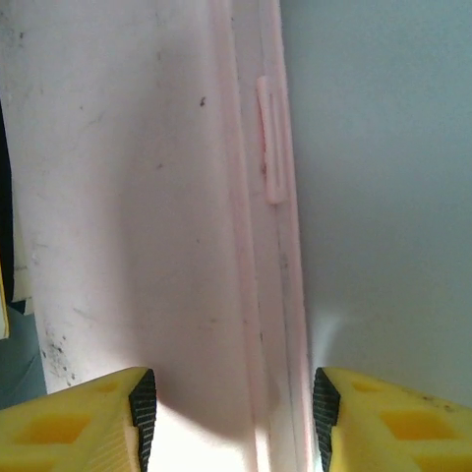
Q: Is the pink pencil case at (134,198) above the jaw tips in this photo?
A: Yes.
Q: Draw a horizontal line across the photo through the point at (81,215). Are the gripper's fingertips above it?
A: No.
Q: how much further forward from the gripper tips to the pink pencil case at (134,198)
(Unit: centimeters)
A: 3.2 centimeters.
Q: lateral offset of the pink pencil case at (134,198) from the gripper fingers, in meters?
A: Left by 0.028 meters.
